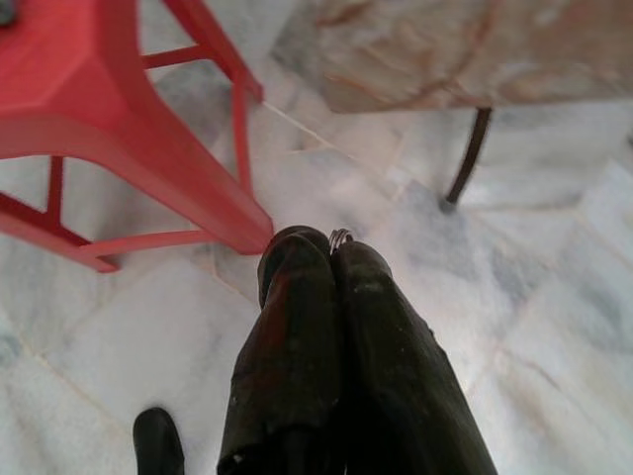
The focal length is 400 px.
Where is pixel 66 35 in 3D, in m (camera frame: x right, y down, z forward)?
(-0.181, -0.142, 0.293)

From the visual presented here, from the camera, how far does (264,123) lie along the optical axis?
29.85 inches

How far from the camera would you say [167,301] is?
69.9 cm

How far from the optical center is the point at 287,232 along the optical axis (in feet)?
0.310

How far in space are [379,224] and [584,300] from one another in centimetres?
34.5

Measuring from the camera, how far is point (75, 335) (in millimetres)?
707

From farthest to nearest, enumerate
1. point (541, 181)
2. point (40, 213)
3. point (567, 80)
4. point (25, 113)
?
1. point (541, 181)
2. point (40, 213)
3. point (567, 80)
4. point (25, 113)

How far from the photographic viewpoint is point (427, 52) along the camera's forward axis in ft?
1.203

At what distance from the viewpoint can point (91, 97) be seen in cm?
30.4

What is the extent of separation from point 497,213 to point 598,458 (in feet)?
1.287

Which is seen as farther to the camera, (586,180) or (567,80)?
(586,180)

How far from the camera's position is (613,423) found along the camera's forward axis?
1.910 ft

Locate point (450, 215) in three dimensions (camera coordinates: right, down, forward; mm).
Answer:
(236, -23, 673)

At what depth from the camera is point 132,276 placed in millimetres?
718

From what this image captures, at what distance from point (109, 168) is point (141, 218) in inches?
16.14

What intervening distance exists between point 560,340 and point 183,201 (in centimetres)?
59.8

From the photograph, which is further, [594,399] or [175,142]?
[594,399]

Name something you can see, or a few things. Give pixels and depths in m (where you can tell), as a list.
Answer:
- small metal ring (341,236)
- dark leg (468,160): 0.571 m
